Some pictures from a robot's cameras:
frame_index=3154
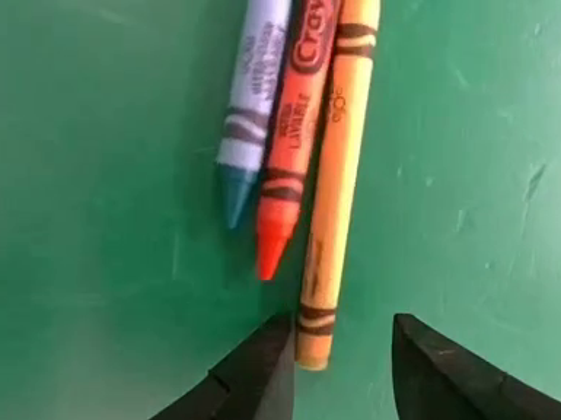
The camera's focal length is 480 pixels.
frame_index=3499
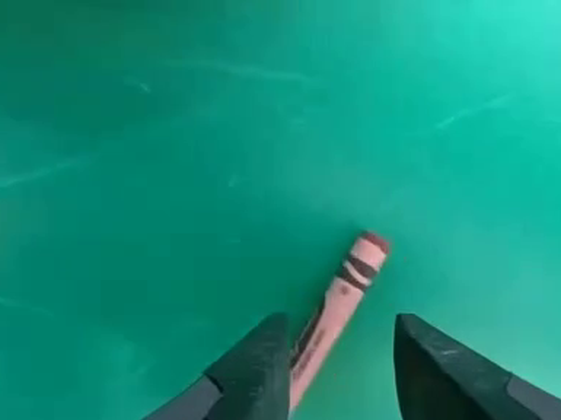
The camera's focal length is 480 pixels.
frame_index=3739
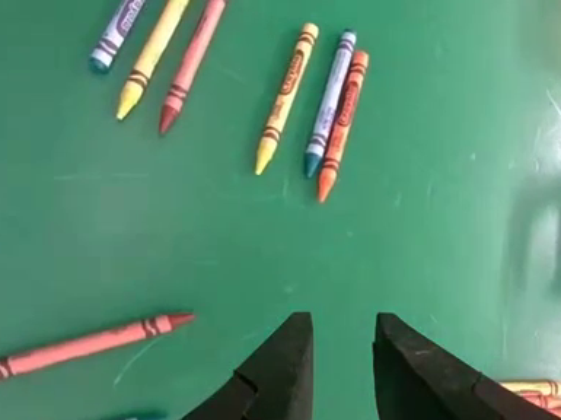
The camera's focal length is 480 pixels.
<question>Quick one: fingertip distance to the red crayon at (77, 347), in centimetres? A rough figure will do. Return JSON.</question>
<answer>{"answer_cm": 15}</answer>
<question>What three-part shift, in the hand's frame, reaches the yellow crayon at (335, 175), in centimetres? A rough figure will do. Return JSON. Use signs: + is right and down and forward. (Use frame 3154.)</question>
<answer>{"right_cm": 0, "down_cm": -4, "forward_cm": 1}</answer>
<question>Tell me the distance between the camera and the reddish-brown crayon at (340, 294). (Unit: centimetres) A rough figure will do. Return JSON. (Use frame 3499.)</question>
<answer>{"answer_cm": 12}</answer>
